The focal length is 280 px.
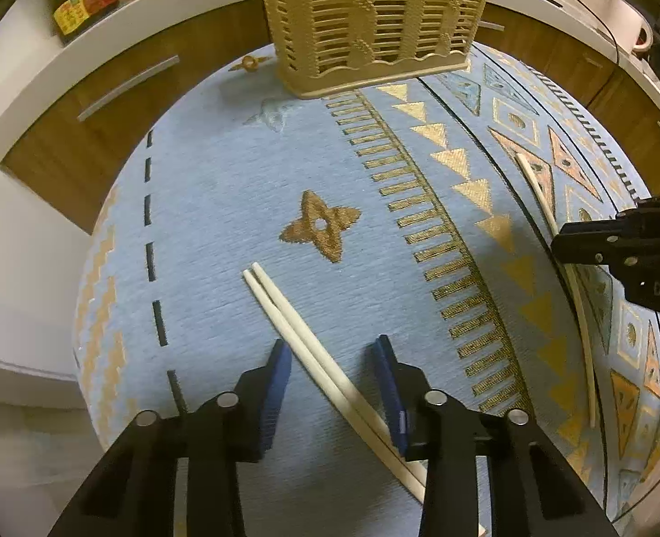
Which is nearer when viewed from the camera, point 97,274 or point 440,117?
point 97,274

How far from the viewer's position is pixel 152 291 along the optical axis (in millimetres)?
138

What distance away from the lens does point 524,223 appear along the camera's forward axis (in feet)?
0.467

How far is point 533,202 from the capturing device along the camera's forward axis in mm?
148

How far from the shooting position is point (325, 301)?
13.3 cm

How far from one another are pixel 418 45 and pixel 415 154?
10.9cm

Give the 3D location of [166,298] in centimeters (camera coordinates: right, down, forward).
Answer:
(-9.1, 1.6, 13.7)

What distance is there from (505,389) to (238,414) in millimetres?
126

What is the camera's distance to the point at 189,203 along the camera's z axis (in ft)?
0.512

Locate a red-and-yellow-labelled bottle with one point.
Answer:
(83, 2)

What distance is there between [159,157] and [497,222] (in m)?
0.237

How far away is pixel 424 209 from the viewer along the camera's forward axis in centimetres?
14.7

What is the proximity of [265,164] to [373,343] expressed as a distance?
0.397 feet

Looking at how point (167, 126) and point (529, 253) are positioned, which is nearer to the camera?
point (529, 253)

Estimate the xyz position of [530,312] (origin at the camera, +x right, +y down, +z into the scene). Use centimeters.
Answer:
(11.1, 2.3, 12.5)

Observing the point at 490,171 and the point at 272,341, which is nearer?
the point at 272,341

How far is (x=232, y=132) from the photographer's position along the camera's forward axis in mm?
174

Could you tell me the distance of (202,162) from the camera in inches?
6.56

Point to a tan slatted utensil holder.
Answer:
(370, 25)
